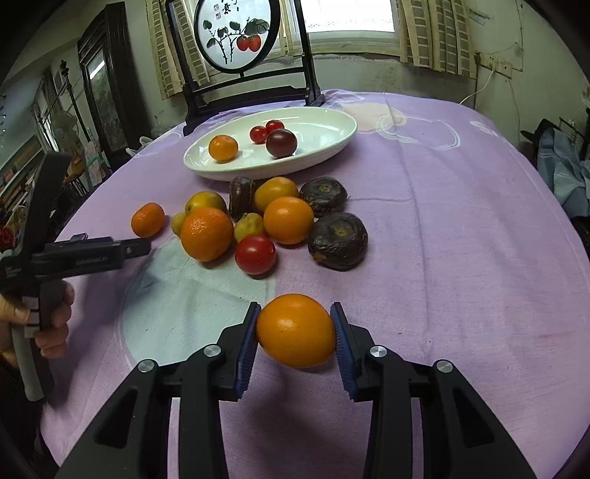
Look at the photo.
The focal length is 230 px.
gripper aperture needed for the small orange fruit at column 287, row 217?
38 mm.
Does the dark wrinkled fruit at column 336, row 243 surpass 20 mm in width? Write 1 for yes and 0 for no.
1
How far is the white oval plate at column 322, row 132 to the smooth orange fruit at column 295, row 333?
325 mm.
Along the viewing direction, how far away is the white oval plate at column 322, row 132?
324 mm.
